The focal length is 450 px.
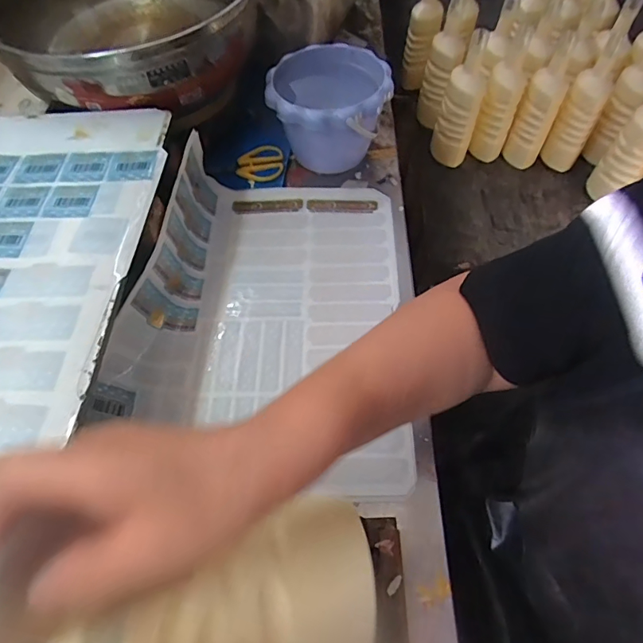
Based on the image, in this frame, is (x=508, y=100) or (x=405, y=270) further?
(x=508, y=100)

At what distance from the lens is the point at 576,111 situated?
2.989 feet

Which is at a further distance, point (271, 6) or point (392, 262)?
point (271, 6)

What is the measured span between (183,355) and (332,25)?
60.8cm

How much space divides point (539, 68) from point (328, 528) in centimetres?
102.8

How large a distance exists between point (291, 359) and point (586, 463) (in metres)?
0.293

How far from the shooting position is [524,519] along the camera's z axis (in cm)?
32.2

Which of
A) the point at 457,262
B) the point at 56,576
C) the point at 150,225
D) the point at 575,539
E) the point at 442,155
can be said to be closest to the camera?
the point at 56,576

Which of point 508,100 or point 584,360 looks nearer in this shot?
point 584,360

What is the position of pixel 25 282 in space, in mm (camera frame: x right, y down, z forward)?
(-260, -35, 400)

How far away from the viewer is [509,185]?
986 mm

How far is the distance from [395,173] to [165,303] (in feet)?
1.158

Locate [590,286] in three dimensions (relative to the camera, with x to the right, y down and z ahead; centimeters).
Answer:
(17.1, -2.2, 28.9)

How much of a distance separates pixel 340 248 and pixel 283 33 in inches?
15.14

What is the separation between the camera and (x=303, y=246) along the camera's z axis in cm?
56.9

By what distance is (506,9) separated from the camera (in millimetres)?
956

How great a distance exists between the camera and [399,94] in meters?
1.177

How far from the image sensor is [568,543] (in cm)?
28.1

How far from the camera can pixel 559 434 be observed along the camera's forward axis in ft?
0.994

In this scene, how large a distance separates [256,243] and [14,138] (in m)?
0.290

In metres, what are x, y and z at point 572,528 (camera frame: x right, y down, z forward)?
(0.154, 0.127, 0.279)

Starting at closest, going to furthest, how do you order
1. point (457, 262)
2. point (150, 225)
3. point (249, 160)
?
point (150, 225), point (249, 160), point (457, 262)

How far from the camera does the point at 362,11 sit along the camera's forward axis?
0.880 metres
